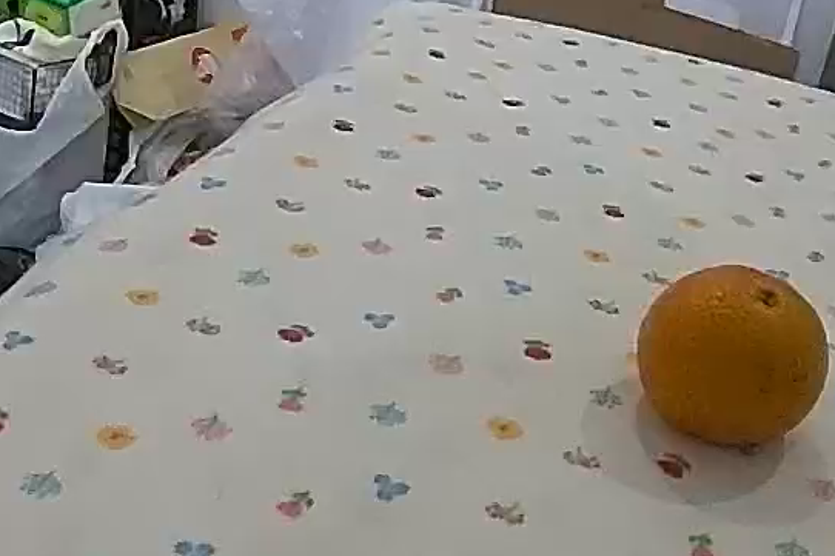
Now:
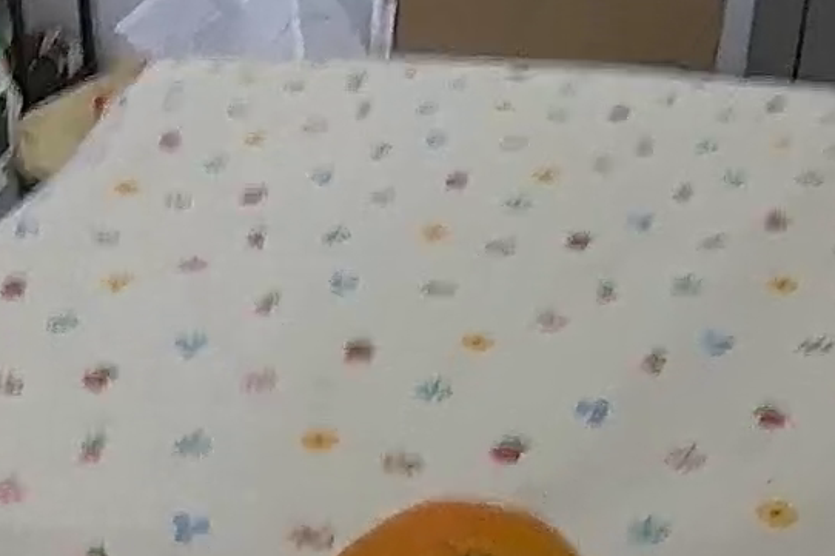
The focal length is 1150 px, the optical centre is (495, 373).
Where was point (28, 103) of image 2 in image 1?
[133, 43]
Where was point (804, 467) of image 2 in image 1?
out of view
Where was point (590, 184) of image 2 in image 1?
[758, 144]
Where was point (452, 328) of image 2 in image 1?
[675, 211]
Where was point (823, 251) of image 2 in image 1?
out of view
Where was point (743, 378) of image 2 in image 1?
out of view
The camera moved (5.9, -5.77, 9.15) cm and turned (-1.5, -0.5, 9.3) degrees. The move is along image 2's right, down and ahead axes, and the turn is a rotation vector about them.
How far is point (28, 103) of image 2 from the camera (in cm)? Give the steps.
Match in image 1: (133, 43)
Lens distortion: too large to triangulate
Depth ≈ 151.8 cm
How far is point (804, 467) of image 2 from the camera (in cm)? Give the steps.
Match in image 1: out of view, so can't triangulate
Depth ≈ 22.1 cm
